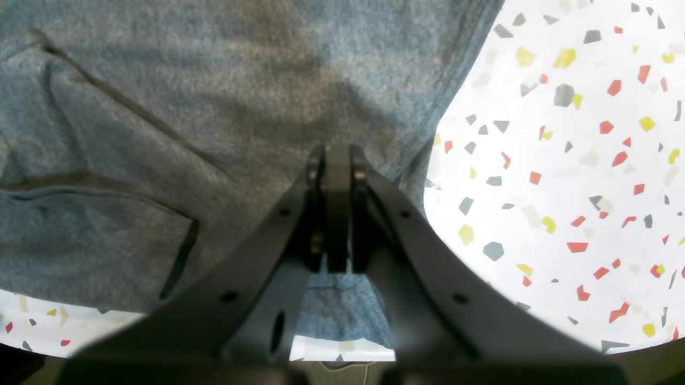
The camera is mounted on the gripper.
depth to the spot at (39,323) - 211 millimetres
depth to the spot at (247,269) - 64 millimetres
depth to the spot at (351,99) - 176 millimetres
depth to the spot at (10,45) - 178 millimetres
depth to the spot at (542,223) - 202 millimetres
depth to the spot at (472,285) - 61 millimetres
